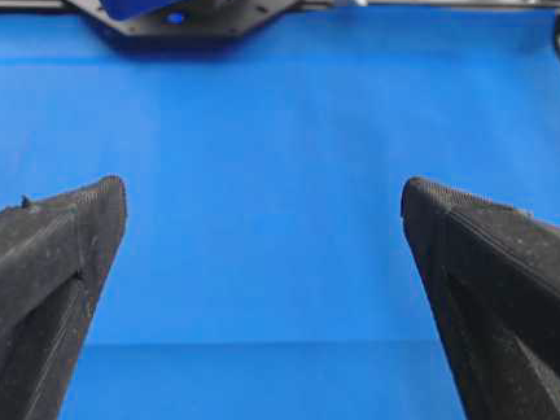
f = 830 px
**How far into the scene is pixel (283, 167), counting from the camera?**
about 56.2 cm

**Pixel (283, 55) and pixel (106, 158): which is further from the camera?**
pixel (283, 55)

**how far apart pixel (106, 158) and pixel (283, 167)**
about 12.0 cm

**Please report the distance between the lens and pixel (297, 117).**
about 59.9 cm

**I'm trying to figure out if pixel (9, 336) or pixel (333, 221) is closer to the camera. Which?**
pixel (9, 336)

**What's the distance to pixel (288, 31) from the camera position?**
about 65.8 cm

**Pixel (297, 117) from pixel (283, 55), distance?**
about 7.4 cm

